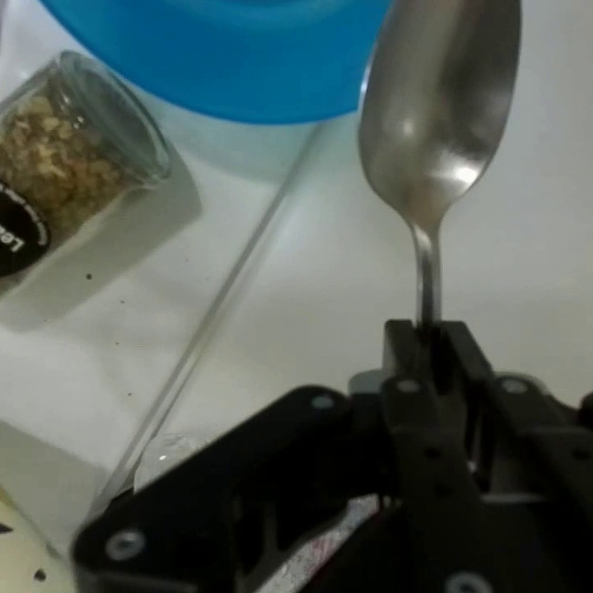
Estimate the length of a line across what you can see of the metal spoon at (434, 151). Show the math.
Physical span ≈ 3.7 cm
Edge pixels: (357, 135), (489, 163)
Span in the image = √((489 − 357)² + (163 − 135)²) = 135 px
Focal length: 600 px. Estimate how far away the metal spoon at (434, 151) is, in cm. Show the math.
Distance from the camera = focal length × physical span / span in the image = 600 × 3.7 / 135 = 16.4 cm
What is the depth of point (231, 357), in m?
0.271
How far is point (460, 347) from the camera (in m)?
0.147
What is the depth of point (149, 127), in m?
0.182
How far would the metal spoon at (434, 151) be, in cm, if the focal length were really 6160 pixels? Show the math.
Distance from the camera = focal length × physical span / span in the image = 6160 × 3.7 / 135 = 168.8 cm
